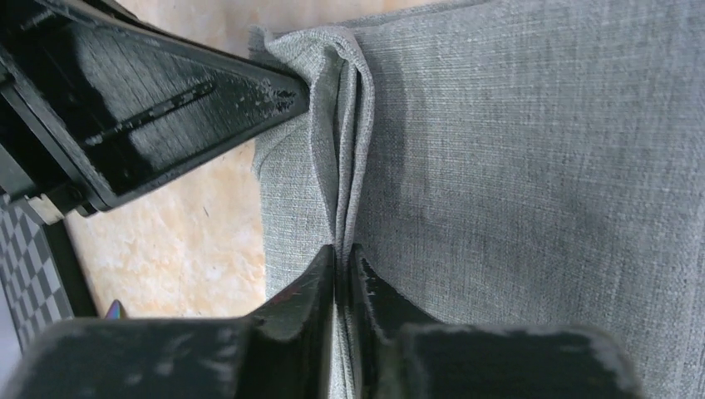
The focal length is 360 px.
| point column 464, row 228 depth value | 13.1 cm |
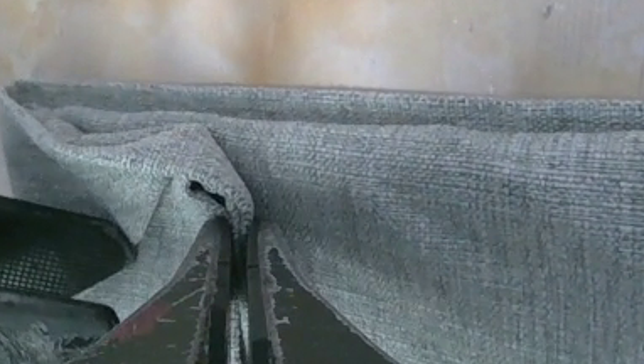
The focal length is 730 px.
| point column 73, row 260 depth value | 16.7 cm |
